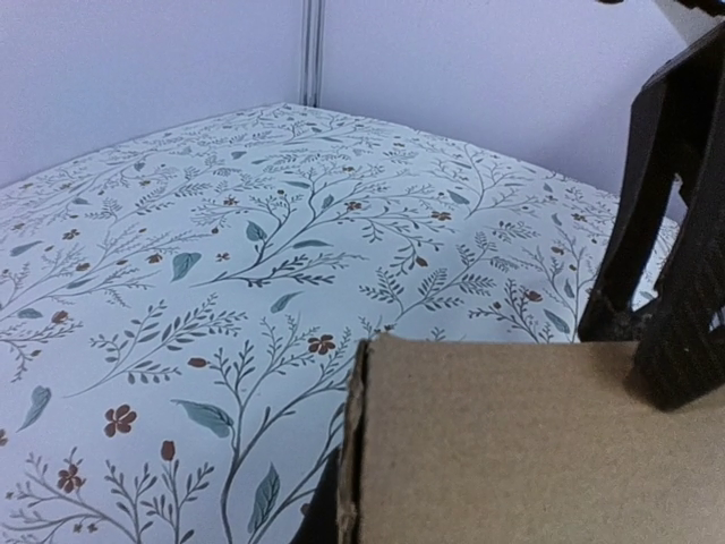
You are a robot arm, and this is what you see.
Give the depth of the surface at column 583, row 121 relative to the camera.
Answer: 0.46 m.
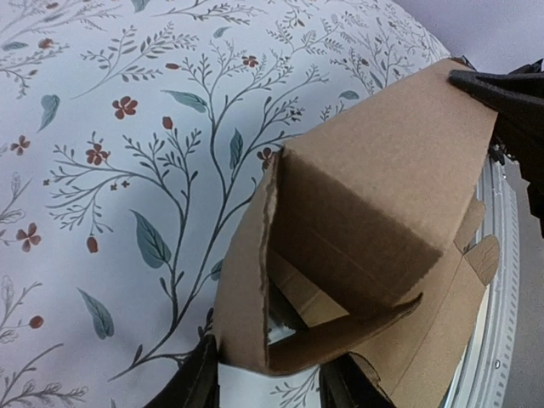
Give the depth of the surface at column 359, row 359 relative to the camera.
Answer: 0.15 m.
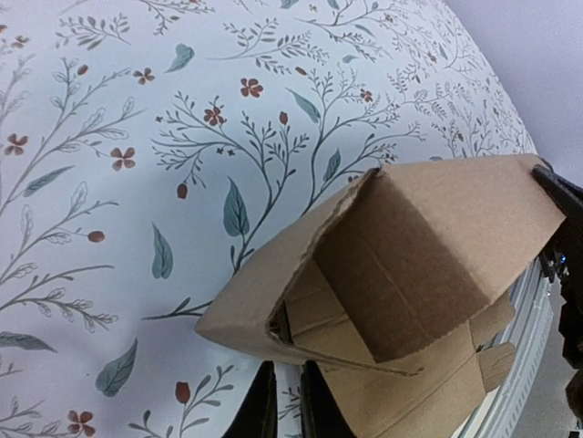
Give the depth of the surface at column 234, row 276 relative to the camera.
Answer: 0.15 m.
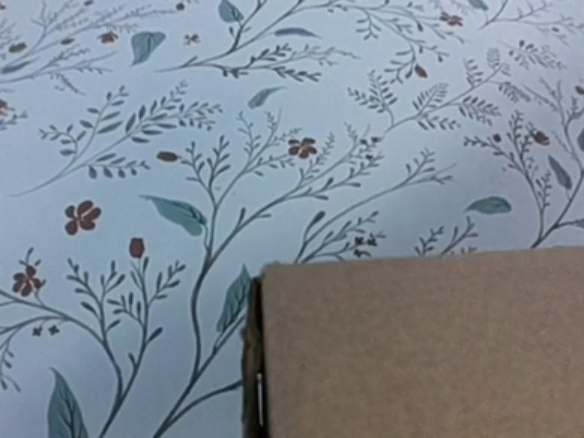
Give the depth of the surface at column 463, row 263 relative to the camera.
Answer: 0.08 m.
